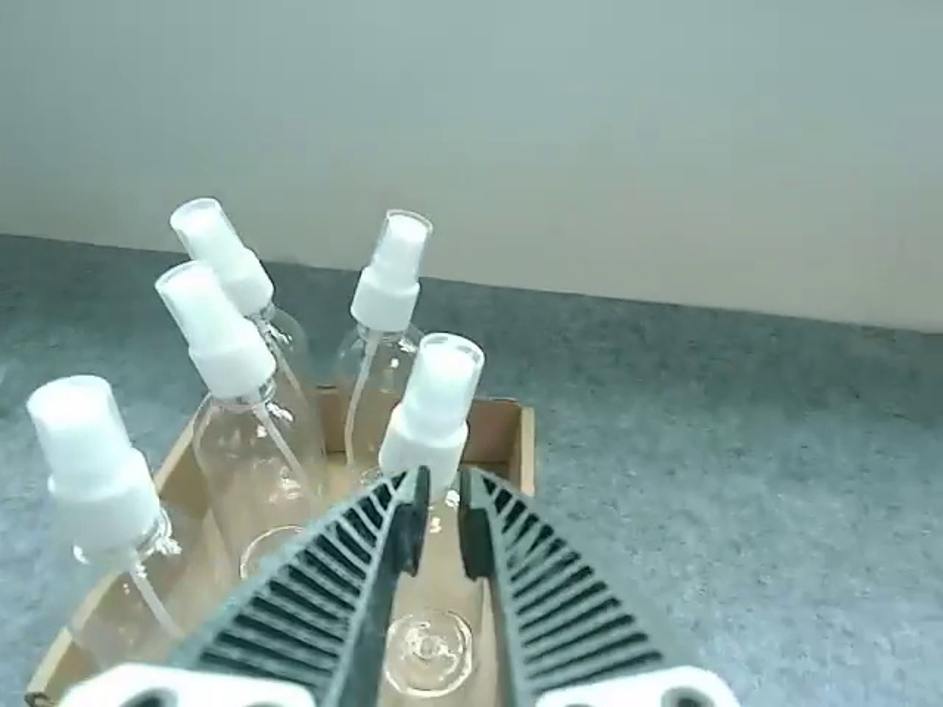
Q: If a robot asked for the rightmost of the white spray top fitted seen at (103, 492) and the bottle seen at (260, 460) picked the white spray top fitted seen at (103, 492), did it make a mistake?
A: yes
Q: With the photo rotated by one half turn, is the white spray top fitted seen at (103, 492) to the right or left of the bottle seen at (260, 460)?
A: right
